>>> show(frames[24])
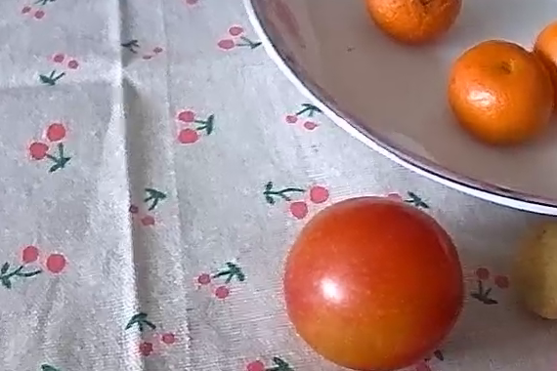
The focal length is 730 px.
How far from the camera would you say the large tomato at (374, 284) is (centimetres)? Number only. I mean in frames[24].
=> 16
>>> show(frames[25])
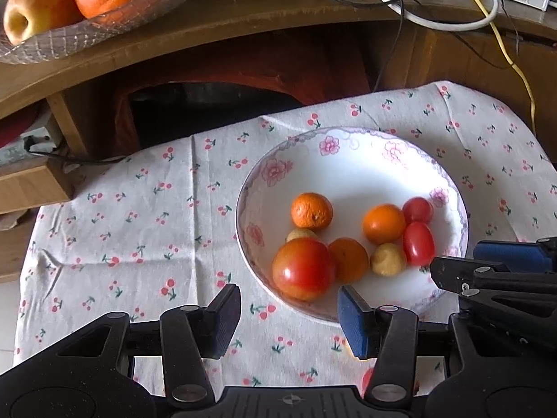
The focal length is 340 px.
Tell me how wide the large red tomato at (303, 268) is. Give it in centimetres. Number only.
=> 4
